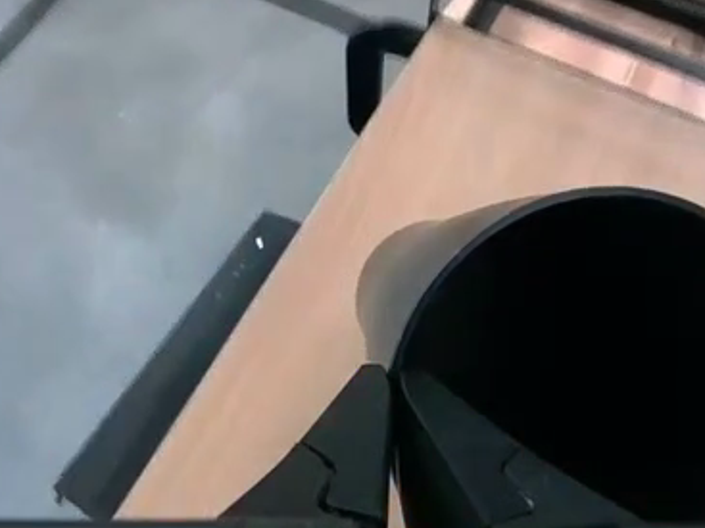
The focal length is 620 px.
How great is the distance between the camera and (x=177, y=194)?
5.065ft

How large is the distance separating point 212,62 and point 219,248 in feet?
1.88

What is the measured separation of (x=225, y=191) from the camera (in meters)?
1.54

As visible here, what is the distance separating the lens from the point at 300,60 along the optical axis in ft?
5.60

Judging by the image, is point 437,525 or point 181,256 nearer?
point 437,525

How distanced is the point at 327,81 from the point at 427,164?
4.638 feet

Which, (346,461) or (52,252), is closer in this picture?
(346,461)

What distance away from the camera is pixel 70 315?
4.676 ft

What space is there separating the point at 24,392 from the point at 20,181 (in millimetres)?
562

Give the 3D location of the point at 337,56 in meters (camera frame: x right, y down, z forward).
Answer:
(-0.043, -0.561, 1.709)

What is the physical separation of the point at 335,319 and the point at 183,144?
1.41 meters

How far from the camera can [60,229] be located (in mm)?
1522

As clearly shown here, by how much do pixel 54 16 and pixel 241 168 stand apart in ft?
2.61

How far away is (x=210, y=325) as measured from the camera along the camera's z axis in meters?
0.84

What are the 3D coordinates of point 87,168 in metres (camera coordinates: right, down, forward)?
(-0.680, -0.245, 1.591)

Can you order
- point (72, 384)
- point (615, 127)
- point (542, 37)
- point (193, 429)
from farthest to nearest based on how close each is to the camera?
1. point (72, 384)
2. point (542, 37)
3. point (615, 127)
4. point (193, 429)

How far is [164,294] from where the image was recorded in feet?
4.71

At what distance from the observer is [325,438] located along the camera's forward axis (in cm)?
7.6

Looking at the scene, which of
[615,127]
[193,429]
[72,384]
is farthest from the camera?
[72,384]

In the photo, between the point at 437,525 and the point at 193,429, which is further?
the point at 193,429

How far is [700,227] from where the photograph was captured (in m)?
0.12

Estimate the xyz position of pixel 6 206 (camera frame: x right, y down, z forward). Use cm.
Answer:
(-87.5, -14.5, 155.8)
